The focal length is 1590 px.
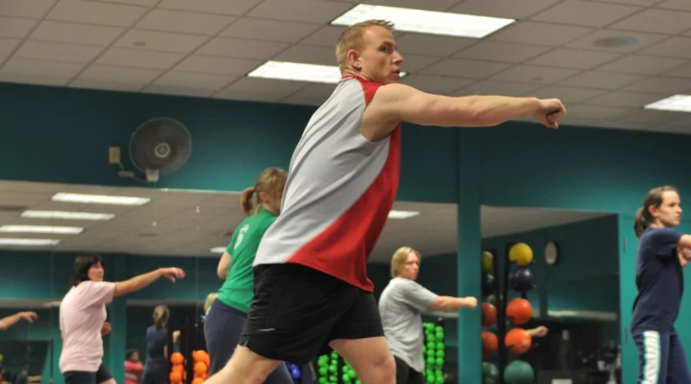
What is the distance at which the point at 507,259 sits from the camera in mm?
15378

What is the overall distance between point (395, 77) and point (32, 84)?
29.4 ft

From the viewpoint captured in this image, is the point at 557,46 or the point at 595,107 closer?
the point at 557,46

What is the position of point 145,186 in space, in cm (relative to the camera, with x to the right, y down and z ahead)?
(-169, -5, 1350)

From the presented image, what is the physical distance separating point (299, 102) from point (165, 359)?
2604 mm

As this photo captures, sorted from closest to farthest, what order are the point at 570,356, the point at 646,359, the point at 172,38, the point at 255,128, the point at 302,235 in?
the point at 302,235, the point at 646,359, the point at 172,38, the point at 255,128, the point at 570,356

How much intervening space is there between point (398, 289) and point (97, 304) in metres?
2.03

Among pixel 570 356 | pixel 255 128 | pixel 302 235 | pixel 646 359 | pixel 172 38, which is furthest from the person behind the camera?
pixel 570 356

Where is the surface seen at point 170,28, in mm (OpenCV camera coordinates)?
(-1198, -1114, 10883)

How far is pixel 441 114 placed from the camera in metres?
4.03

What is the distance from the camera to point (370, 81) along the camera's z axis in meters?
4.42

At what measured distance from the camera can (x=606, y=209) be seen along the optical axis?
51.7 ft

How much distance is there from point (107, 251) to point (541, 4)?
5.19 meters

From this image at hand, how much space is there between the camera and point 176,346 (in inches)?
533

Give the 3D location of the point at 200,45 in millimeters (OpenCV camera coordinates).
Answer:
(-1049, -1054, 11484)

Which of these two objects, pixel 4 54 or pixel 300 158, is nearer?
pixel 300 158

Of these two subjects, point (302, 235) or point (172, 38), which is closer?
point (302, 235)

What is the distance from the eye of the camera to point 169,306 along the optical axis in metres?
14.0

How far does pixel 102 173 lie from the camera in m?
13.3

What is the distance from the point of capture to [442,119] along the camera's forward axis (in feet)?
13.3

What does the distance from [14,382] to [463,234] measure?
447 centimetres

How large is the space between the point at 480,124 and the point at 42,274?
10068mm

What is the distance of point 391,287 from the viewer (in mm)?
10597
